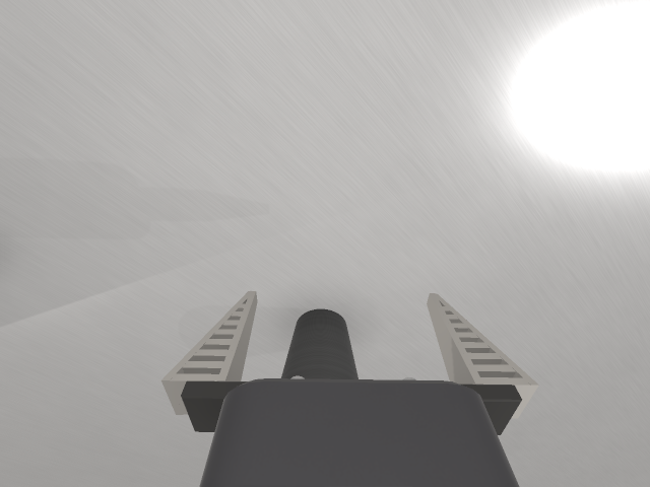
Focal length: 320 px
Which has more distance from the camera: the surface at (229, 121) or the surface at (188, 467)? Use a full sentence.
Of the surface at (188, 467) and the surface at (229, 121), the more distant from the viewpoint is the surface at (188, 467).
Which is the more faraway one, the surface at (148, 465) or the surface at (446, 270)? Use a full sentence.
Of the surface at (148, 465) and the surface at (446, 270), the camera is farther from the surface at (148, 465).
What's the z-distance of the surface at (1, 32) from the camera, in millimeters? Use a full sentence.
The distance from the camera to the surface at (1, 32) is 173 mm.
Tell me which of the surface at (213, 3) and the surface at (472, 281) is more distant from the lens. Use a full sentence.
As for the surface at (213, 3) and the surface at (472, 281), the farther away is the surface at (472, 281).
